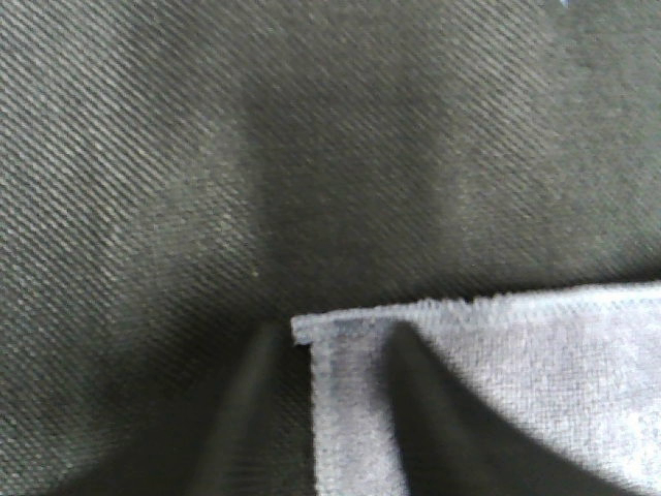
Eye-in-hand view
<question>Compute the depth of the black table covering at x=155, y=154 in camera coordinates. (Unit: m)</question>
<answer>The depth is 0.117 m.</answer>
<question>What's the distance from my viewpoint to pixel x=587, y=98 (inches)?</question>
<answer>Depth: 5.1 in.</answer>
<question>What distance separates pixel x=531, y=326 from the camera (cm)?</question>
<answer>About 12.6 cm.</answer>
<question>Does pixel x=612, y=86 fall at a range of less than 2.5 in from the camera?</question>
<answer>no</answer>
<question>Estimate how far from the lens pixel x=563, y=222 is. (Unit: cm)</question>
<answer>Depth: 12.8 cm.</answer>
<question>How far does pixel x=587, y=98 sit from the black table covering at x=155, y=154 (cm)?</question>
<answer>10.6 cm or so.</answer>
